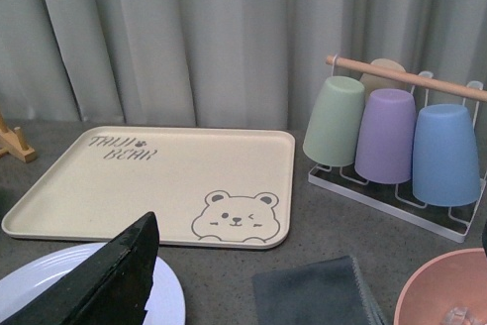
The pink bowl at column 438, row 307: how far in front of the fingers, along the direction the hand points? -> 0.158 metres
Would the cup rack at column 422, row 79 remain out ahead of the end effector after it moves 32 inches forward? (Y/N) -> N
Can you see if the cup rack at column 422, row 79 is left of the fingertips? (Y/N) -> N
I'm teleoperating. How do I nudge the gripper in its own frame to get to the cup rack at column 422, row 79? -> 0.172 metres right / 0.123 metres down / 0.397 metres forward
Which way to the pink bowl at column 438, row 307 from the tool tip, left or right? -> Right
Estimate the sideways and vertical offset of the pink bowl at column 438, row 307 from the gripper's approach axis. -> 0.138 metres right / 0.251 metres down
